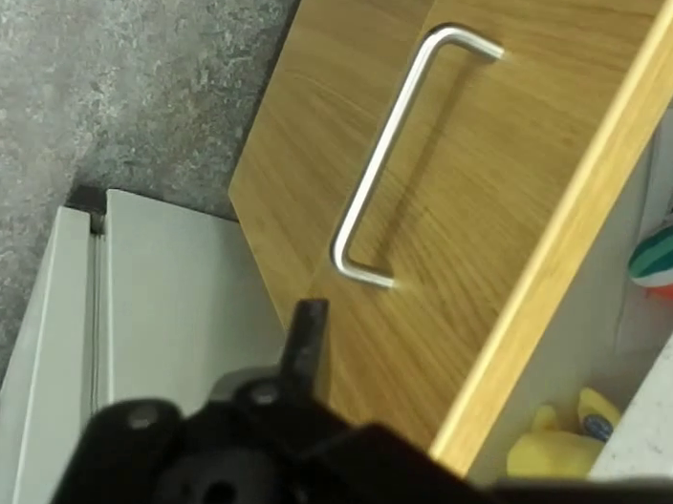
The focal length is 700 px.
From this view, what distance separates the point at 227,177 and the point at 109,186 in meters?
0.164

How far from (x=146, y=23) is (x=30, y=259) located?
374 millimetres

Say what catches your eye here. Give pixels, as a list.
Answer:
- handle (384, 142)

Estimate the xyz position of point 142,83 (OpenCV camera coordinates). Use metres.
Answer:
(-0.260, -0.229, 0.959)

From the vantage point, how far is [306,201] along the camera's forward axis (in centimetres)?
64.8

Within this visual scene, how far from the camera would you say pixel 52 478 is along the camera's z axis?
1.569ft

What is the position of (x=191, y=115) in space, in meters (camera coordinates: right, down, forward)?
(-0.201, -0.192, 0.990)

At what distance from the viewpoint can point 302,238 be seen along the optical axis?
24.70 inches

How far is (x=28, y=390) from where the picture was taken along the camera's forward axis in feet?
1.864

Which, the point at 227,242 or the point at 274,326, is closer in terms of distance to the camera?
the point at 274,326

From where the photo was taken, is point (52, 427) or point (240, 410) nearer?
point (240, 410)

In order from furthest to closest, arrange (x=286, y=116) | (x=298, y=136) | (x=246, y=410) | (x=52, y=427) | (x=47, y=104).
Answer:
(x=47, y=104), (x=286, y=116), (x=298, y=136), (x=52, y=427), (x=246, y=410)

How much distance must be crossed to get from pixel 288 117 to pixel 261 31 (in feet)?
0.846

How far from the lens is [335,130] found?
629mm

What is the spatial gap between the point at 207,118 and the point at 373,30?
0.442 m

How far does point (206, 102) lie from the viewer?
98.7 cm

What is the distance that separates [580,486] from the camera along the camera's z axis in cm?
9.6

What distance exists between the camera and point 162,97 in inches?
38.29
